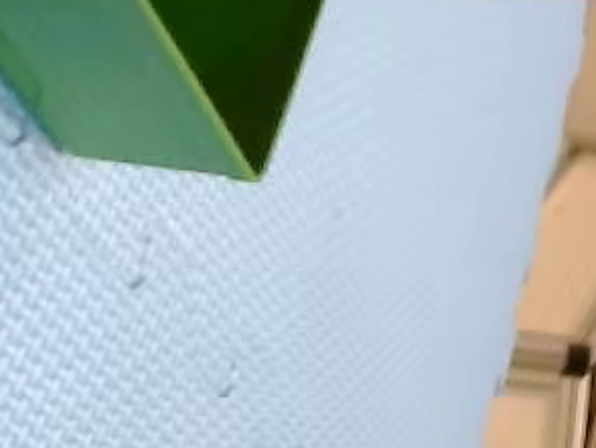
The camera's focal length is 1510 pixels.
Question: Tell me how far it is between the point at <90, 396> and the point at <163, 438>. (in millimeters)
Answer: approximately 36 mm

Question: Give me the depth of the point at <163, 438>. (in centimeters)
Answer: approximately 34.4 cm

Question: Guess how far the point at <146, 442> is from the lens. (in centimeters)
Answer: approximately 33.8 cm

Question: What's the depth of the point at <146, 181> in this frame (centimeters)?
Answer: approximately 32.2 cm

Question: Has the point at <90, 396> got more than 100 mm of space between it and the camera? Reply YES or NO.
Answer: YES

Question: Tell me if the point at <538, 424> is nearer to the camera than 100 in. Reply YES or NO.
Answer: YES

